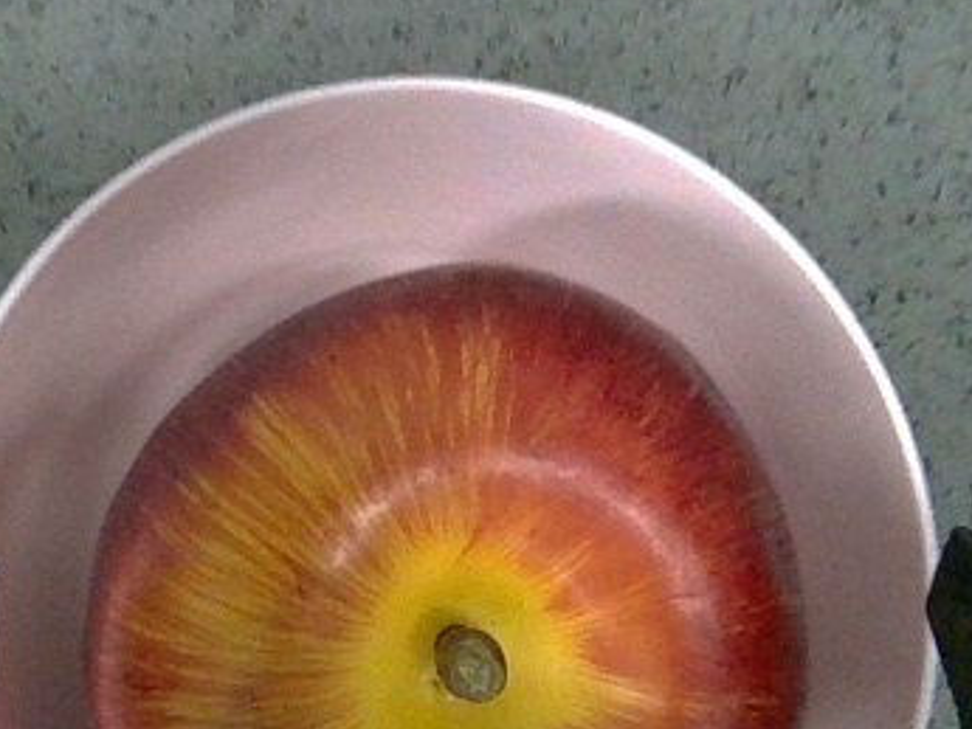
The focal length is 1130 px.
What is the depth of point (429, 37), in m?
0.191
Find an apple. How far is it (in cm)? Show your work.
Location: (443, 637)
Opposite edges: (88, 634), (798, 634)
Apparent size = 798 - 88 = 710 px
True size ≈ 6.7 cm
Depth = focal length × true size / apparent size = 1130 × 6.7 / 710 = 10.7 cm
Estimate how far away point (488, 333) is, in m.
0.107
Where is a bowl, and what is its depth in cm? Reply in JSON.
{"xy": [319, 192], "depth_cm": 15.1}
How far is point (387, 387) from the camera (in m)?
0.104
